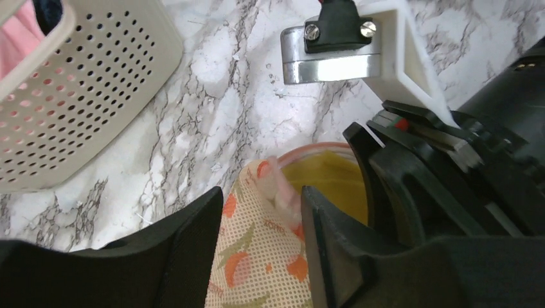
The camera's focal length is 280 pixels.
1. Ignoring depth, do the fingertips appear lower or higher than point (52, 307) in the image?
In the image, the fingertips appear higher than point (52, 307).
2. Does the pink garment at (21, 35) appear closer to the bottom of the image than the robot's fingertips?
No.
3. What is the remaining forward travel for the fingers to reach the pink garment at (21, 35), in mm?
The pink garment at (21, 35): 119 mm.
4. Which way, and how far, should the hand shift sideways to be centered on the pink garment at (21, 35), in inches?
7.0 in left.
